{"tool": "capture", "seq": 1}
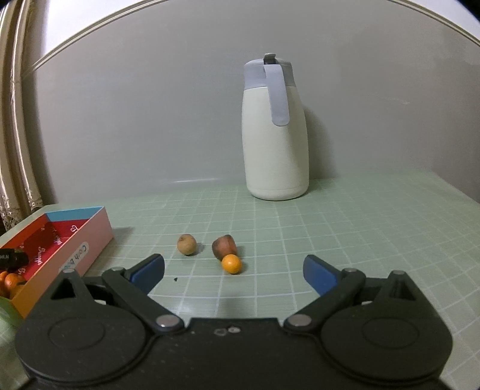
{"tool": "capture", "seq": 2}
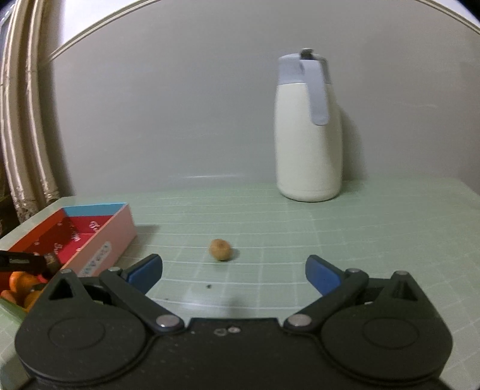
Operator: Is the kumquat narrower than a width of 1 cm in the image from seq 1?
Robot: No
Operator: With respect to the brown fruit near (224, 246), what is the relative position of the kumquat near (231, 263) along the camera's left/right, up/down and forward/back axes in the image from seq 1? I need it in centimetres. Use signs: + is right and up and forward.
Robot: [+0.9, -1.6, -1.6]
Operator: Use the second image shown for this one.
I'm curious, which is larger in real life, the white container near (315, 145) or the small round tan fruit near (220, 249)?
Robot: white container
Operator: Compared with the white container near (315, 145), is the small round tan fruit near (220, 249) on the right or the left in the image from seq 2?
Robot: left
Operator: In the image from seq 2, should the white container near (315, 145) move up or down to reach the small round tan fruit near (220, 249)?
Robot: down
